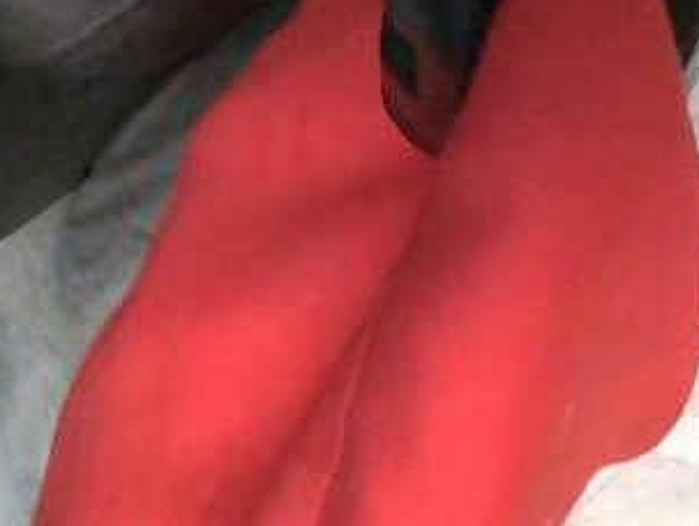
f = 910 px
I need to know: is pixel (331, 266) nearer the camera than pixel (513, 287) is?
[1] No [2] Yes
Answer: 1
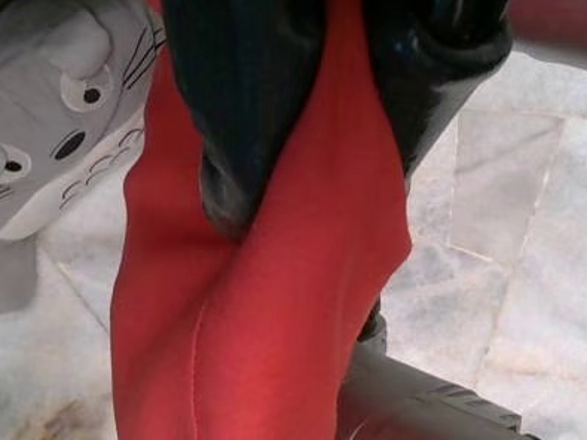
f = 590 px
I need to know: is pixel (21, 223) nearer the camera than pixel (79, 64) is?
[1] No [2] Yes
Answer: 1
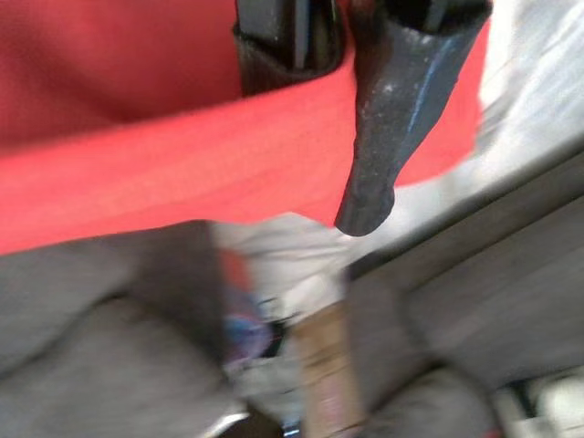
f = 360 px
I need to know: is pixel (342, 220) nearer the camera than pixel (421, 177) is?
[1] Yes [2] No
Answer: 1
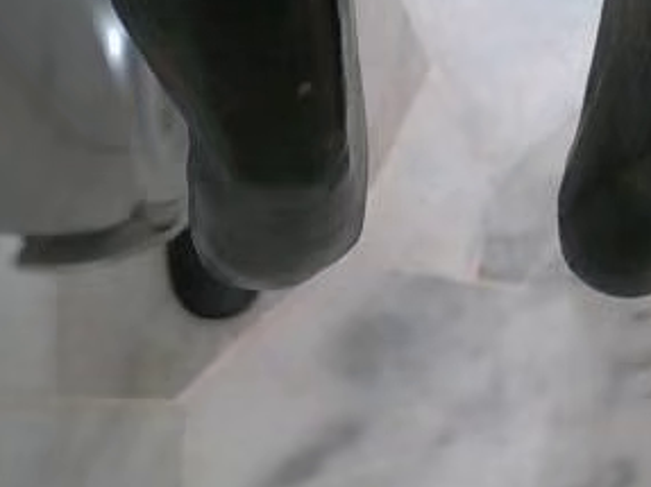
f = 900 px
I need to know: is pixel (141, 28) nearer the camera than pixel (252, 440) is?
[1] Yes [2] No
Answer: 1
